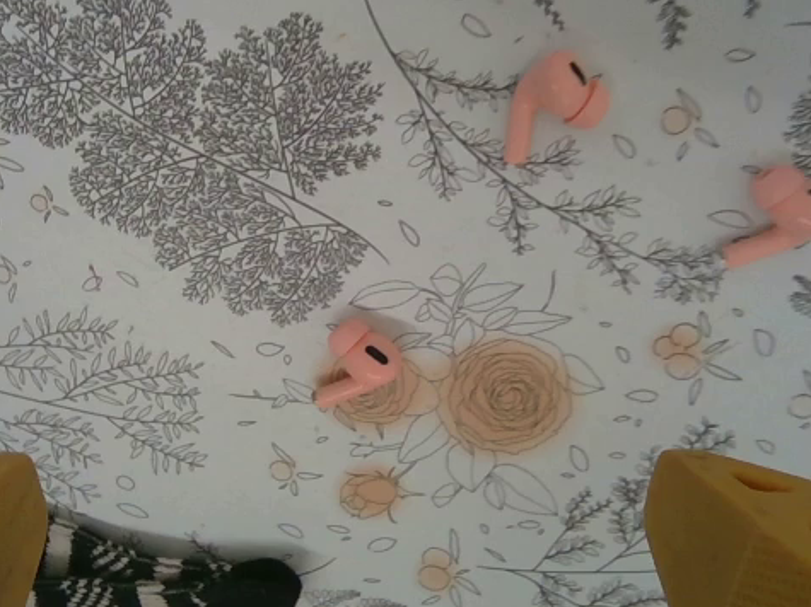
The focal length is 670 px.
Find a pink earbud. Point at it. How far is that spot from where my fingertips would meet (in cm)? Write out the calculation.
Where the fingertips would meet: at (345, 487), depth ≈ 9.4 cm
Pink earbud: at (554, 86), depth ≈ 16.8 cm
Forward = object depth − fingertip depth = 16.8 − 9.4 = 7.4 cm
Right of the fingertips ≈ 5.3 cm
Down from the fingertips ≈ -7.3 cm
Total distance = √(forward² + right² + down²) = √(7.4² + 5.3² + (-7.3)²) = 11.7 cm
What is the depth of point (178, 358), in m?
0.215
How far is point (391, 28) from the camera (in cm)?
18.0
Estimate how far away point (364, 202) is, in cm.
19.4
